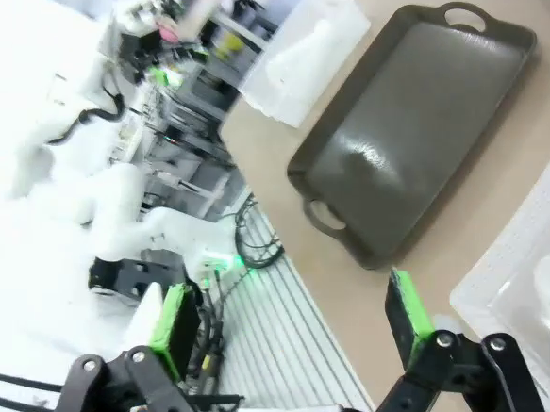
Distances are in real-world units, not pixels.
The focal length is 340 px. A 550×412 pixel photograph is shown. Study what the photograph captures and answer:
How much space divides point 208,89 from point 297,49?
6.558 feet

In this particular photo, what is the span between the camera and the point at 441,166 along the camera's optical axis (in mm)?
396

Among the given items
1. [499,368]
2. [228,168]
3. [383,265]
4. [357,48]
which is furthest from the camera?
[228,168]

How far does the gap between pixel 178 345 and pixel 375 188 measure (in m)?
0.409

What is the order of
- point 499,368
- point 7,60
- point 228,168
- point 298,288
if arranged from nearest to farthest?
point 499,368 → point 298,288 → point 7,60 → point 228,168

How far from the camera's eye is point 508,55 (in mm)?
350

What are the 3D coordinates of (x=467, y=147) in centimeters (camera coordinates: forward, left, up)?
(37.4, -23.7, 7.2)

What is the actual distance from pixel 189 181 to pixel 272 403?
3050 millimetres

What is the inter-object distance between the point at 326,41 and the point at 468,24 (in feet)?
0.862

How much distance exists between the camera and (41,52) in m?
1.870

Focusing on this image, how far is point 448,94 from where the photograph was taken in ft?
1.364

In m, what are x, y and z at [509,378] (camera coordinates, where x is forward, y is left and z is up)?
(0.068, -0.063, -0.047)

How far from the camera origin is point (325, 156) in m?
0.581

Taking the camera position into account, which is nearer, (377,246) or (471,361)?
(471,361)

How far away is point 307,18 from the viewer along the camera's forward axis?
28.76 inches

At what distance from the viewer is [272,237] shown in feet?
2.855

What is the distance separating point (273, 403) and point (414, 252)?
1.778ft

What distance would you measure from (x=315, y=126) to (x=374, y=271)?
27.7 cm

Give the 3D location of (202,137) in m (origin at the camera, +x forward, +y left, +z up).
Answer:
(2.779, 0.605, 0.571)

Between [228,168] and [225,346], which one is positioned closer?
[225,346]

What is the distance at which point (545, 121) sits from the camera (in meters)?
0.299

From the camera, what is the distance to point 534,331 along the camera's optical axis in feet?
0.820

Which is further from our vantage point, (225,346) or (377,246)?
(225,346)
